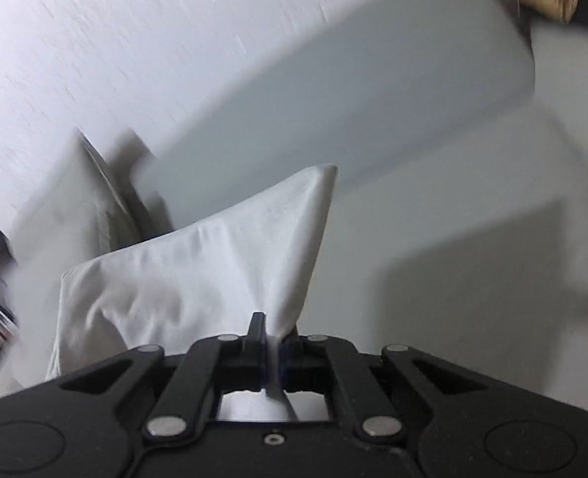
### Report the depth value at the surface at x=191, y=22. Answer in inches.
24.8 in

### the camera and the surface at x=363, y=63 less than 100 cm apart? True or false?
true

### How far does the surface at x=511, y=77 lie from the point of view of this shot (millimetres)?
395 mm

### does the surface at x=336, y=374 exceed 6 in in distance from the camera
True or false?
false

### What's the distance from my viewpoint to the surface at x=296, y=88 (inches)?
22.1 in

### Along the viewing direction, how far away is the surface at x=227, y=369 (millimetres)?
91 mm

